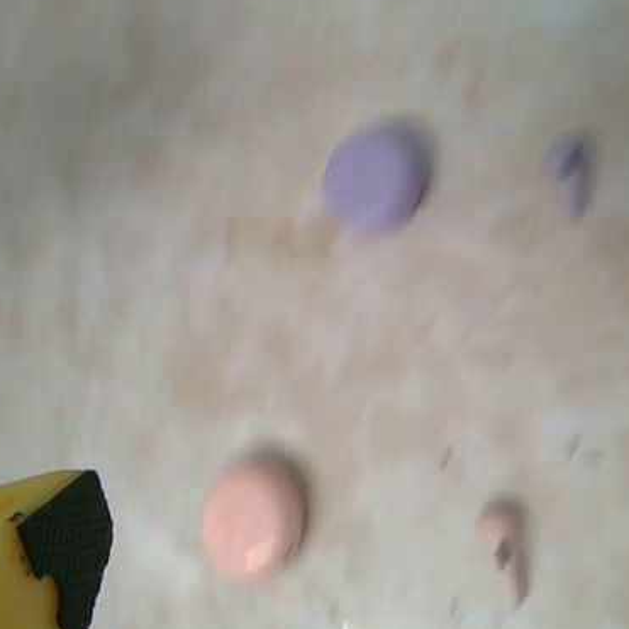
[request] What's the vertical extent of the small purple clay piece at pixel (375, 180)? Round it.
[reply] 2cm
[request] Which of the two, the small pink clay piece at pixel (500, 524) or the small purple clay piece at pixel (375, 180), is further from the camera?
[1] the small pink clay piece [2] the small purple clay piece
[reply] 2
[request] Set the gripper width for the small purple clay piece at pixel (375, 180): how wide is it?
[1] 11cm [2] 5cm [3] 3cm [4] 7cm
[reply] 2
